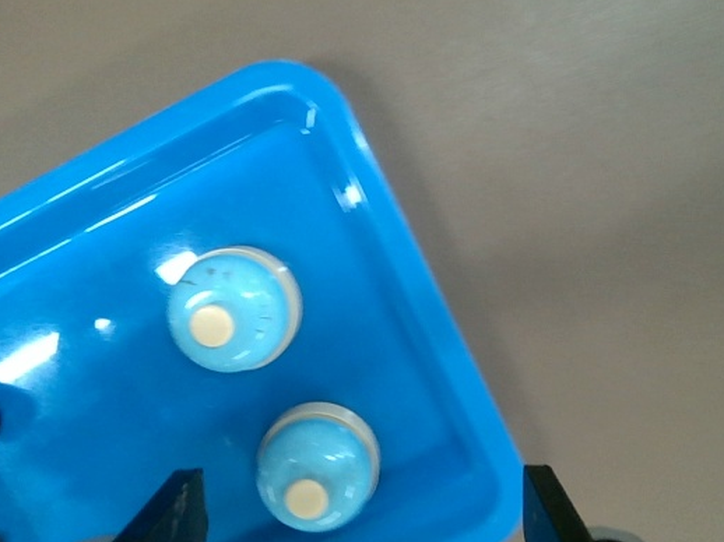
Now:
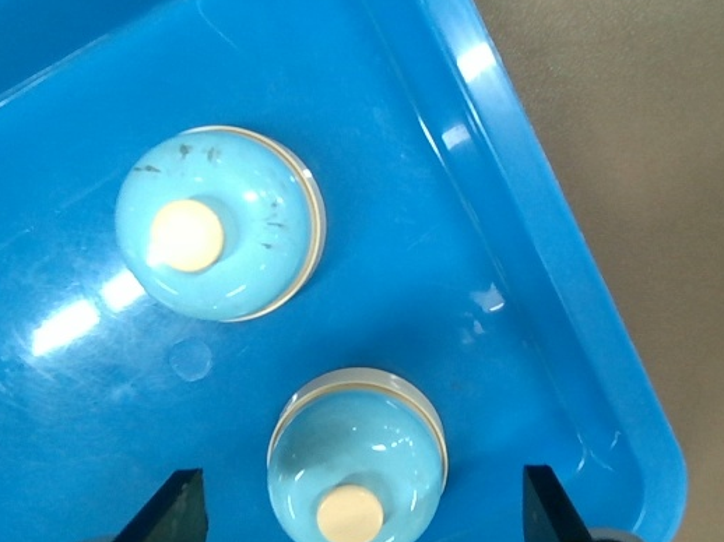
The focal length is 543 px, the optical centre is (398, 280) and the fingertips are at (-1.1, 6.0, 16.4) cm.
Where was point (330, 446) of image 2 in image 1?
[297, 454]
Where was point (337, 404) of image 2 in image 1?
[304, 427]
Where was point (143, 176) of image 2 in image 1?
[186, 287]
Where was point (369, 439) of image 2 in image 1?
[323, 451]
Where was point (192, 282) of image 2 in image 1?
[213, 352]
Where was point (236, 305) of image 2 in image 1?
[240, 363]
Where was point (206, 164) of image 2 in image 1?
[223, 281]
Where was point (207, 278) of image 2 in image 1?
[222, 350]
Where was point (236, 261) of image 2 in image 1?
[240, 340]
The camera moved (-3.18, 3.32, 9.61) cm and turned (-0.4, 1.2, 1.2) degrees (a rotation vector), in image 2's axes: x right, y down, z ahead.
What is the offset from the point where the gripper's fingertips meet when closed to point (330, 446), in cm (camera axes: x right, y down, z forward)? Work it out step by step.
Same point in image 1: (297, 454)
Lens distortion: small
With the camera's turn undone = (297, 454) rotated by (0.4, -1.2, -1.2) degrees = (289, 453)
Parallax in x = 289 - 330 = -41 px
Pixels from centre = 289 - 398 = -109 px
Depth = (focal length · move right - pixels from centre · move ahead) / parallax = (543 · (-3.18) - (-109) · 9.61) / (-41) = (-1726.74 - (-1047.49)) / (-41) = -679.25 / (-41) = 16.6 cm
Right of the camera = (x - centre x) · depth / focal length = (330 - 398) · 16.6 / 543 = -2.1 cm
Down from the camera = (y - centre y) · depth / focal length = (446 - 280) · 16.6 / 543 = 5.1 cm
Offset = (right, down, depth) - fingertips = (-2.1, 5.1, 16.6) - (-1.1, 6.0, 16.4) = (-1.0, -0.9, 0.2) cm
Between the fingers? yes
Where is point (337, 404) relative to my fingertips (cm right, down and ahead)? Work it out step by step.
Same point in image 1: (304, 427)
Lens distortion: small
With the camera's turn undone = (304, 427) rotated by (0.4, -1.2, -1.2) degrees = (296, 426)
Parallax in x = 296 - 337 = -41 px
Pixels from centre = 296 - 398 = -102 px
Depth = (focal length · move right - pixels from centre · move ahead) / parallax = (543 · (-3.18) - (-102) · 9.61) / (-41) = (-1726.74 - (-980.22)) / (-41) = -746.52 / (-41) = 18.2 cm
Right of the camera = (x - centre x) · depth / focal length = (337 - 398) · 18.2 / 543 = -2.0 cm
Down from the camera = (y - centre y) · depth / focal length = (404 - 280) · 18.2 / 543 = 4.2 cm
Offset = (right, down, depth) - fingertips = (-2.0, 4.2, 18.2) - (-1.1, 6.0, 16.4) = (-0.9, -1.8, 1.8) cm
Between the fingers? no
